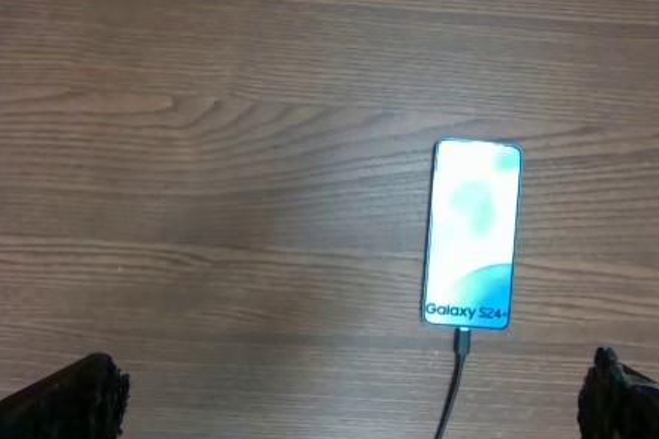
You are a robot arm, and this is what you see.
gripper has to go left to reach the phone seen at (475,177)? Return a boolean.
False
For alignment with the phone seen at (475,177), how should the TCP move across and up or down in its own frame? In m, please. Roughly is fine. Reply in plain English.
It's 0.10 m to the right and 0.08 m down.
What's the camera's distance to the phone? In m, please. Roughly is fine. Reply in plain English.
The camera is 0.41 m from the phone.
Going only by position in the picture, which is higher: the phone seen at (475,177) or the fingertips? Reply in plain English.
In the picture, the phone seen at (475,177) appears higher than the fingertips.
